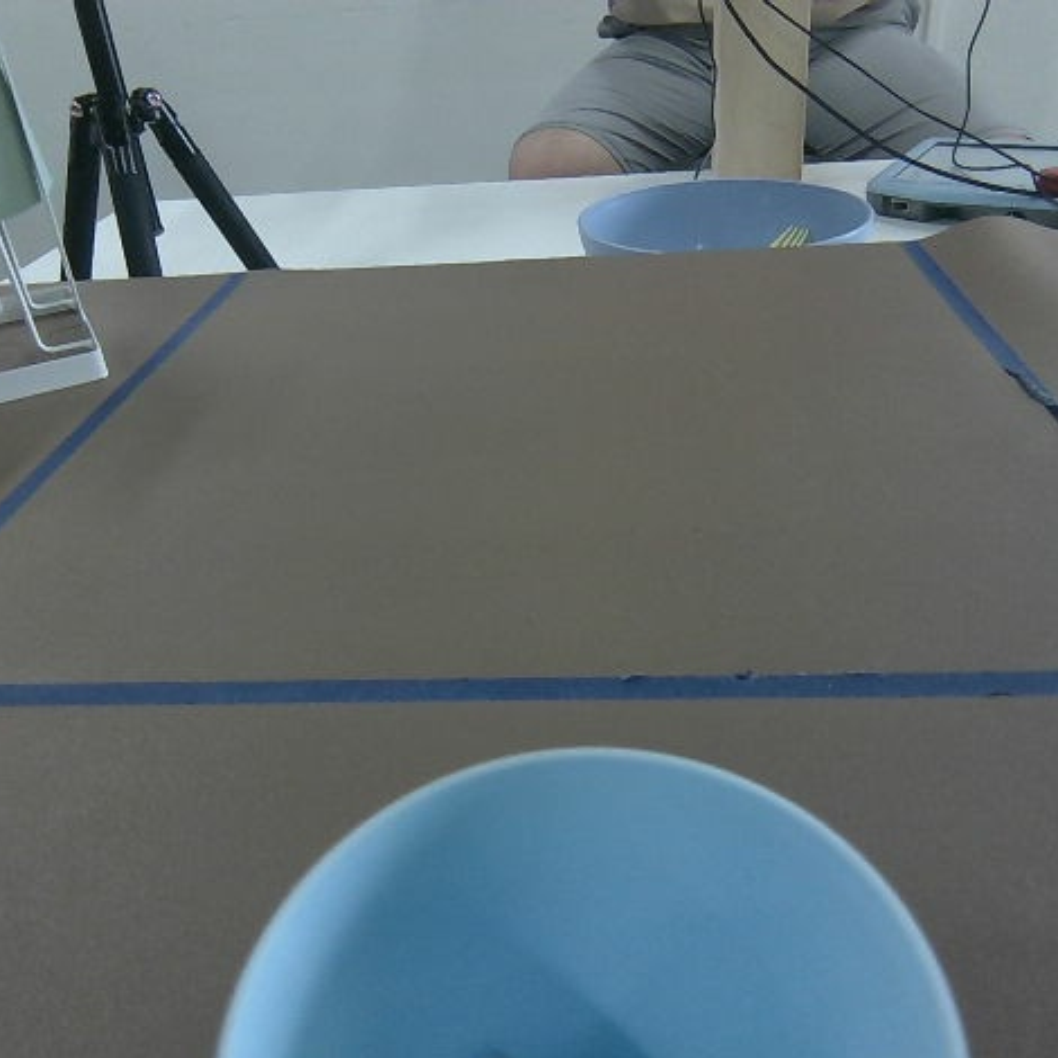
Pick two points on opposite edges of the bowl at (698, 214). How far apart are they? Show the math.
Actual size ≈ 19.7 cm
Edges: (579, 220), (869, 208)
Size in the image = √((869 − 579)² + (220 − 208)²) = 290 px
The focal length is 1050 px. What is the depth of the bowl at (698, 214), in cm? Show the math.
Distance from the camera = focal length × actual size / size in the image = 1050 × 19.7 / 290 = 71.3 cm
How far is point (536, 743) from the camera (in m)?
0.27
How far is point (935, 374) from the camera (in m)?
0.45
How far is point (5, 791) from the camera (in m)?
0.27
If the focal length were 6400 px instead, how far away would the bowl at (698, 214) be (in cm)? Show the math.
Distance from the camera = focal length × actual size / size in the image = 6400 × 19.7 / 290 = 434.8 cm
